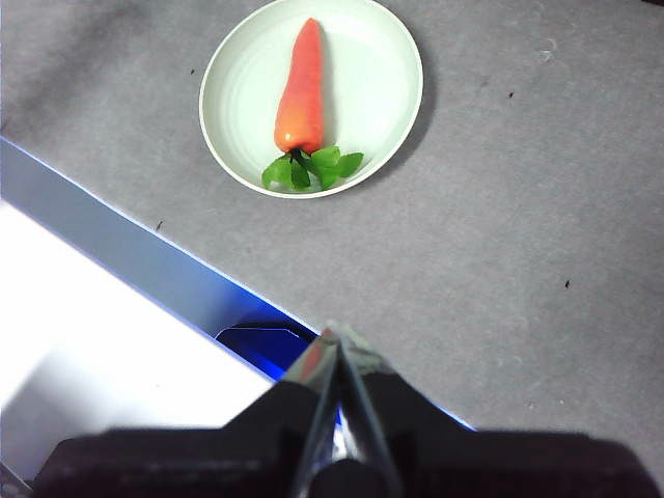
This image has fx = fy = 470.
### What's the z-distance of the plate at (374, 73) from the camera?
I'd say 0.423 m.

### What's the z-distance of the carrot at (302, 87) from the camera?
I'd say 0.399 m.

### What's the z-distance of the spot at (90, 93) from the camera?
I'd say 0.473 m.

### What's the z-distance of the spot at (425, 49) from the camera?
I'd say 0.421 m.

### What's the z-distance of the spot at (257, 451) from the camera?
I'd say 0.054 m.

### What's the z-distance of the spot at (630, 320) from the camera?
I'd say 0.337 m.

